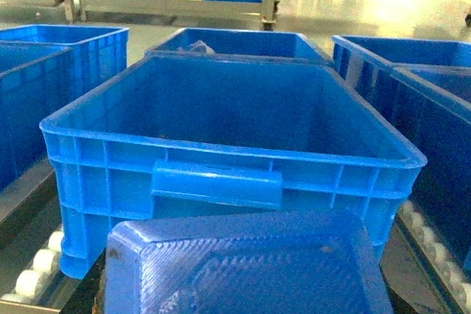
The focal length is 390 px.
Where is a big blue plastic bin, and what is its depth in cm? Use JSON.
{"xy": [283, 46], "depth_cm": 107.4}
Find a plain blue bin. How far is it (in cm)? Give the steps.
Position in the image: (276, 295)
Endpoints: (105, 296), (388, 296)
Apparent size = 388 - 105 = 283 px
Actual size ~ 4.7 cm
Depth = focal length * actual size / apparent size = 390 * 4.7 / 283 = 6.5 cm
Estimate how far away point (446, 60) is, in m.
1.03
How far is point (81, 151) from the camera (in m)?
0.33
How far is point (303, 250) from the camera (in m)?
0.06
